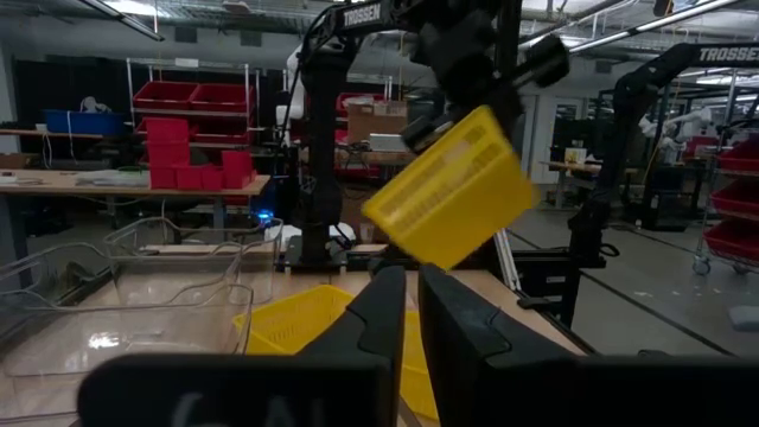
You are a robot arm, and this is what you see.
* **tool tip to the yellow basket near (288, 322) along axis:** 30.8 centimetres.
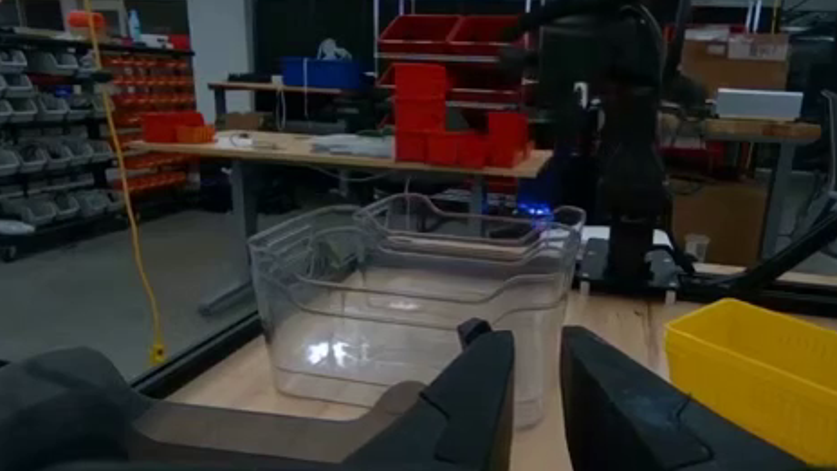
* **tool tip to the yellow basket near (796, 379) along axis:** 24.8 centimetres.
